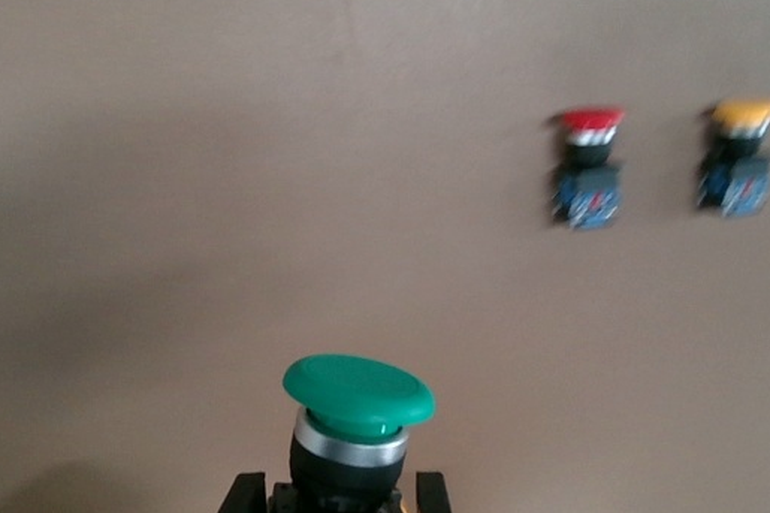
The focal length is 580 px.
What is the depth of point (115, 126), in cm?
33.9
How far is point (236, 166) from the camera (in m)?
0.36
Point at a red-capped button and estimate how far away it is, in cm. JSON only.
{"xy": [586, 171], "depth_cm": 38.7}
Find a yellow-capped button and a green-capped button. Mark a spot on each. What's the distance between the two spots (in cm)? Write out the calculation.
Yellow-capped button: pixel (742, 154), depth ≈ 41.2 cm
Green-capped button: pixel (356, 394), depth ≈ 13.2 cm
Gap in the image plane ≈ 29.4 cm
Depth gap = 41.2 − 13.2 = 28.0 cm
Straight-line distance = √(gap in the image plane² + depth gap²) = √(29.4² + 28.0²) = 40.6 cm
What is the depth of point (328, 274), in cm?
39.9
